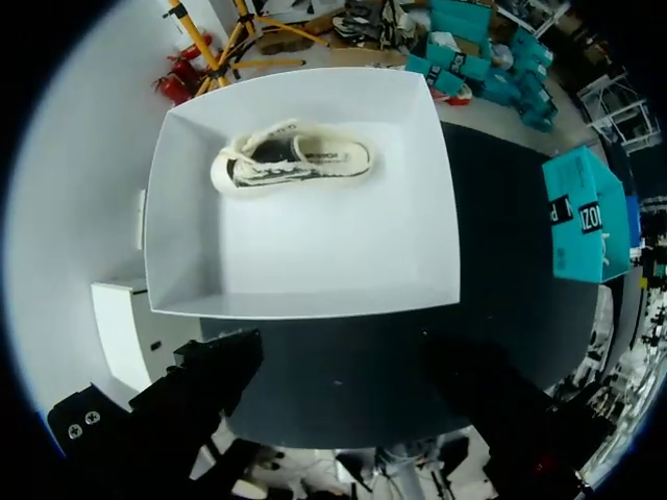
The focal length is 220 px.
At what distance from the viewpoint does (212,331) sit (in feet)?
1.135

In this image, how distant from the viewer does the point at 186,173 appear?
0.877 ft

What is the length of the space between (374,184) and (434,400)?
0.432 meters

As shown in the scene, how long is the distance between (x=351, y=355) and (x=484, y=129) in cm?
154.0

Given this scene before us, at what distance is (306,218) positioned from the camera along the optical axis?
1.122ft

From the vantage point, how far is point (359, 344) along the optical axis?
1.140 feet

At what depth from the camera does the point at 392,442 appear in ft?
1.158

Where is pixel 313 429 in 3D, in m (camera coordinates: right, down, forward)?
(-0.057, 0.360, 0.352)

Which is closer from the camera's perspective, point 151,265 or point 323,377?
point 151,265

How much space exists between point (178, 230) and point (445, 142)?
1.593 ft

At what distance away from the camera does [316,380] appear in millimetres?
349

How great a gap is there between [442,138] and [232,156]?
27.6 centimetres

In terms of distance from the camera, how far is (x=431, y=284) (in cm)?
28.1

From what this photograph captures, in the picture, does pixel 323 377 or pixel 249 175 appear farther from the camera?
pixel 323 377

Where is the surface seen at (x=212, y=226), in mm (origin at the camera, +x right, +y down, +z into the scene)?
(-227, -53, 341)

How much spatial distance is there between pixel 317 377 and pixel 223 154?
40.4 cm

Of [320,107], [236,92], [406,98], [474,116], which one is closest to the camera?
[236,92]

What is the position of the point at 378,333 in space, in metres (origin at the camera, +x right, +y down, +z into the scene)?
(0.064, 0.128, 0.348)

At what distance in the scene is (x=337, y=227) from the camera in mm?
342

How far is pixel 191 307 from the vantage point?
229 millimetres

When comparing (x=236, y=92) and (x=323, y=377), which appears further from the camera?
(x=323, y=377)

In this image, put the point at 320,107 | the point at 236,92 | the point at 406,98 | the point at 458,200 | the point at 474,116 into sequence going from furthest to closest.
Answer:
the point at 474,116, the point at 458,200, the point at 320,107, the point at 406,98, the point at 236,92

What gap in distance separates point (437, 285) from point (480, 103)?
63.61 inches
